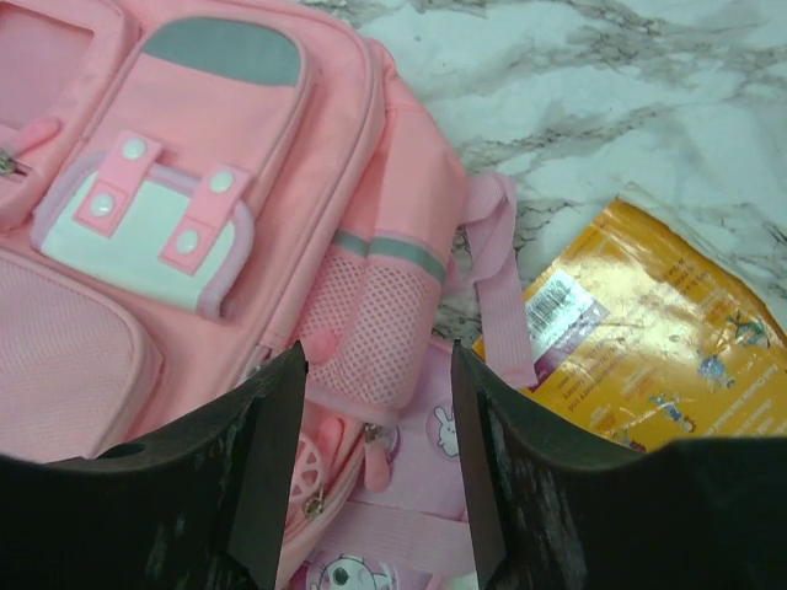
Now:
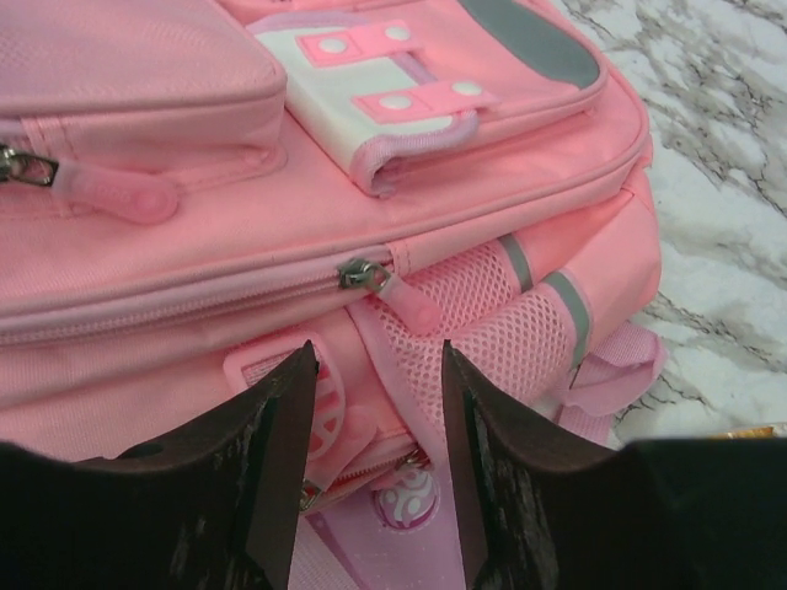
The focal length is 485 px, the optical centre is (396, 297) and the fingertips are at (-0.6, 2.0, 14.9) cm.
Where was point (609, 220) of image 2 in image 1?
[388, 151]
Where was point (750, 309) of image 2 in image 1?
[565, 101]
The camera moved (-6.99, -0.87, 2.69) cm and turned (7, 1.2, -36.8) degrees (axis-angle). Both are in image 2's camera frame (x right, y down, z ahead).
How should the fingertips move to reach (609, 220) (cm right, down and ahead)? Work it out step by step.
In image 1: (388, 151)
Lens distortion: small
Corrected for the turn = (388, 151) rotated by (-7, -1.2, 36.8) degrees = (447, 230)
Parallax in x = 447 - 609 = -162 px
Pixels from centre = 447 - 396 = 51 px
Depth = (focal length * move right - pixels from centre * move ahead) / parallax = (485 * (-6.99) - 51 * 2.69) / (-162) = (-3390.15 - 137.19) / (-162) = -3527.34 / (-162) = 21.8 cm
Right of the camera = (x - centre x) * depth / focal length = (609 - 396) * 21.8 / 485 = 9.6 cm
Down from the camera = (y - centre y) * depth / focal length = (220 - 297) * 21.8 / 485 = -3.5 cm
Offset = (right, down, depth) - fingertips = (9.6, -3.5, 21.8) - (-0.6, 2.0, 14.9) = (10.2, -5.5, 6.9) cm
Between the fingers? no
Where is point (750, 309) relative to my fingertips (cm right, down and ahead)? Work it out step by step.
In image 1: (565, 101)
Lens distortion: small
Corrected for the turn = (565, 101) rotated by (-7, -1.2, 36.8) degrees = (613, 295)
Parallax in x = 613 - 750 = -137 px
Pixels from centre = 613 - 396 = 217 px
Depth = (focal length * move right - pixels from centre * move ahead) / parallax = (485 * (-6.99) - 217 * 2.69) / (-137) = (-3390.15 - 583.73) / (-137) = -3973.88 / (-137) = 29.0 cm
Right of the camera ≈ 21.5 cm
Down from the camera ≈ 0.7 cm
Offset = (right, down, depth) - fingertips = (21.5, 0.7, 29.0) - (-0.6, 2.0, 14.9) = (22.1, -1.3, 14.1) cm
Between the fingers? no
